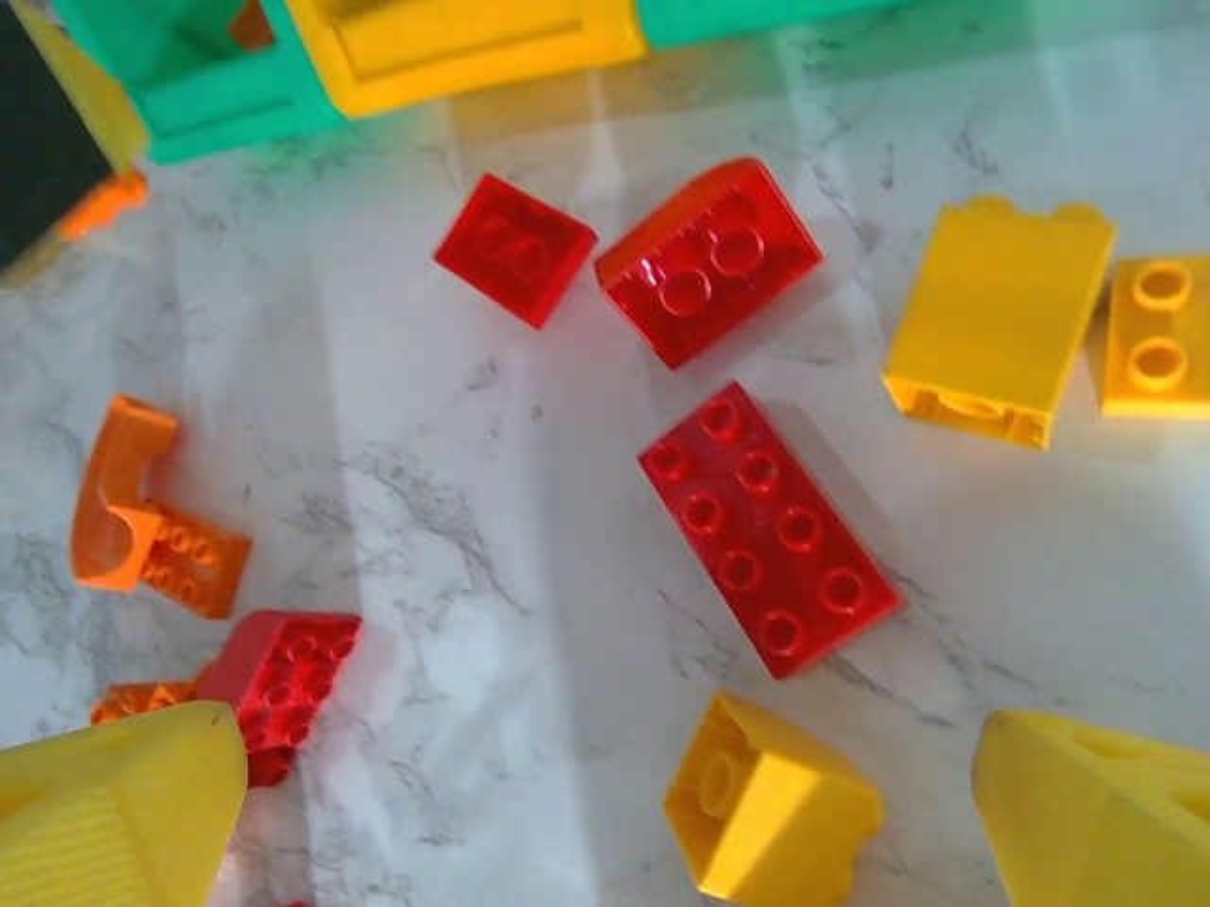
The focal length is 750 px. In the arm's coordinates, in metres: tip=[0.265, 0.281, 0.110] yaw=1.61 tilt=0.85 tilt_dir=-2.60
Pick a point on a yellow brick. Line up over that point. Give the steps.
Yellow brick: pixel (989, 339)
Spot straight below the gripper: (808, 714)
Gap right in the image ≈ 0.049 m
Gap up in the image ≈ 0.070 m
Image right, in the arm's axes = (cos(yaw), sin(yaw)) = (cos(1.61), sin(1.61)) = (-0.039, 0.999)
Image up, in the arm's axes = (-sin(yaw), cos(yaw)) = (-0.999, -0.039)
Move = gap right × image right + gap up × image up = 0.049 × (-0.039, 0.999) + 0.070 × (-0.999, -0.039) = (-0.072, 0.046) m
Target = tip + move = (0.265, 0.281) + (-0.072, 0.046) = (0.193, 0.327) m
Distance to move = √((-0.072)² + 0.046²) = 0.085 m
Lined up already (within 0.02 m)? 0.085 ≥ 0.02, so no
